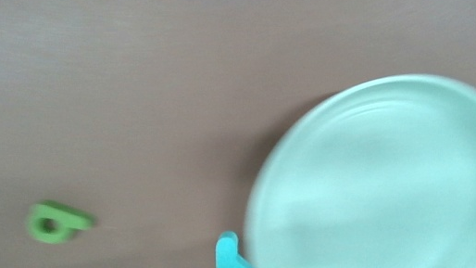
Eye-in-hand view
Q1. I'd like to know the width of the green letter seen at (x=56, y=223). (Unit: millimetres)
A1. Approx. 31 mm.

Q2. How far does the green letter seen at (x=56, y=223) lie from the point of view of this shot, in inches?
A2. Approx. 9.0 in.

